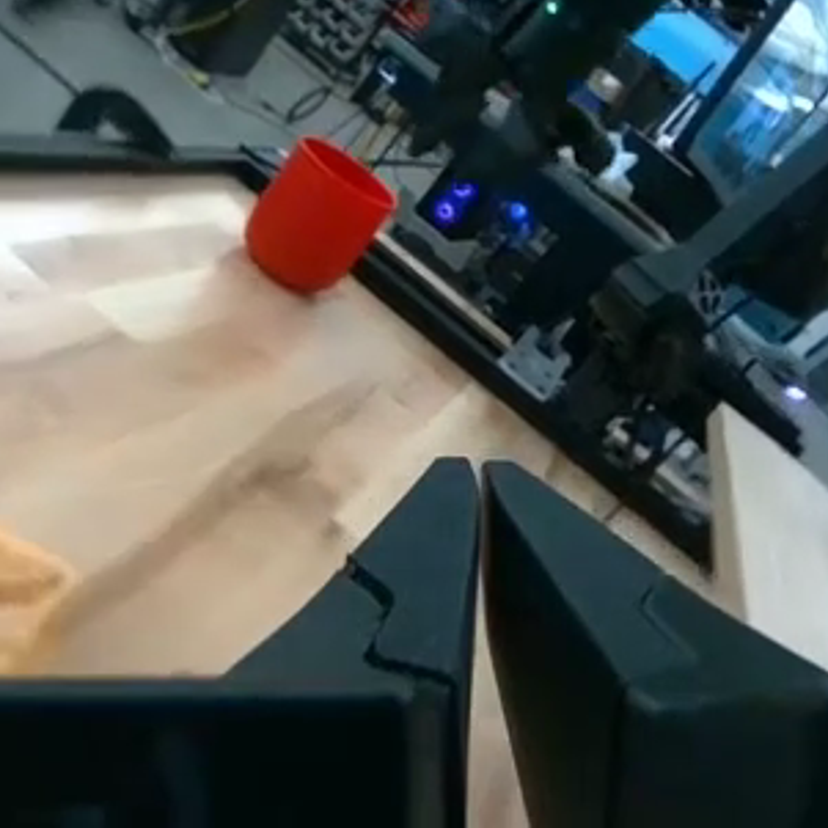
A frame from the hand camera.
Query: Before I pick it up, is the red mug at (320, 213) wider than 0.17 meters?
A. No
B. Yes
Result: A. No
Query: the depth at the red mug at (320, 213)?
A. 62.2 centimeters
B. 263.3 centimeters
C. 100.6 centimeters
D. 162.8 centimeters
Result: A. 62.2 centimeters
